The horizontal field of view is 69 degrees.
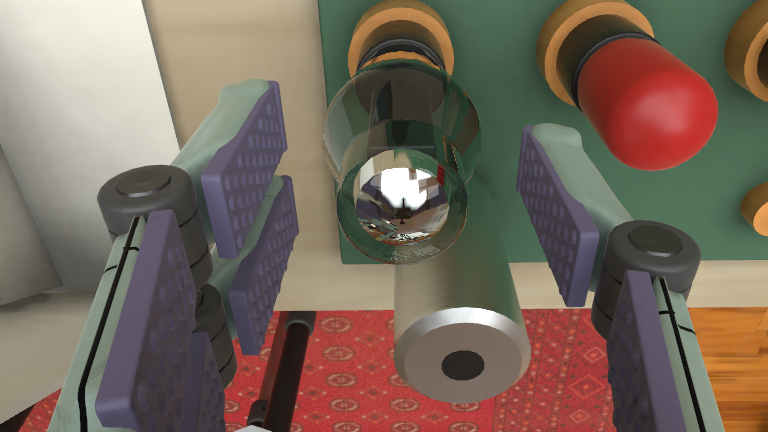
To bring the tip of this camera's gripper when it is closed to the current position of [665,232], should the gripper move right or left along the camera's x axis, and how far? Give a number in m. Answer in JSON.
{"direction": "right", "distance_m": 0.044}

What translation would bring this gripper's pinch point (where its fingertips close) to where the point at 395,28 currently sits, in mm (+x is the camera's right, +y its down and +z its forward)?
(-1, -59, 62)

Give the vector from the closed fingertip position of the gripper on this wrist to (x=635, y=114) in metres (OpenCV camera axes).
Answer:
(0.064, -0.022, 0.021)

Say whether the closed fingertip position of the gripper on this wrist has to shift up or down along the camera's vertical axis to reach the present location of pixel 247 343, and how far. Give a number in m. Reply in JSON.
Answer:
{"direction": "down", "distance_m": 0.032}

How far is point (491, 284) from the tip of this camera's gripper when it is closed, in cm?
6.7

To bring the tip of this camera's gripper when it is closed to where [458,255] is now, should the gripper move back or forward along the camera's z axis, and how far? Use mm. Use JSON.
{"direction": "forward", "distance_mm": 63}

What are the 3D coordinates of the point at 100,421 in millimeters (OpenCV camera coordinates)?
(-29, 21, 57)

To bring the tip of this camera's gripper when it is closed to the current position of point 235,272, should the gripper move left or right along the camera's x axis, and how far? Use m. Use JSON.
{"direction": "left", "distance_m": 0.036}

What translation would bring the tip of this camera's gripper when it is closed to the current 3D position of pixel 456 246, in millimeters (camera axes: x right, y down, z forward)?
(21, 17, 67)

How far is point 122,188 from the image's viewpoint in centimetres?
9.0

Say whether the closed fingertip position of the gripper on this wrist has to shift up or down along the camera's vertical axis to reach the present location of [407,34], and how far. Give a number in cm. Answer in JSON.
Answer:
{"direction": "up", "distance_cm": 5.5}

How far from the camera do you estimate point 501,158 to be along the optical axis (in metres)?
0.252

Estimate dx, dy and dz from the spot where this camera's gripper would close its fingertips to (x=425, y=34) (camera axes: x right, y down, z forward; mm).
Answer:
(10, -57, 63)

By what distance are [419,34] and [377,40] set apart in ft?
0.048

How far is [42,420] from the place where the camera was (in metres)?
1.649

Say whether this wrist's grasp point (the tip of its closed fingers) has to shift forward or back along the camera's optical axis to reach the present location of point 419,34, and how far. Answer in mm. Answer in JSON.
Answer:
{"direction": "forward", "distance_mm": 59}

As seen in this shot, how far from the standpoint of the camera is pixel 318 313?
1393mm

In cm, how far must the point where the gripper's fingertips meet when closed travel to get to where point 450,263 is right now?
6.6
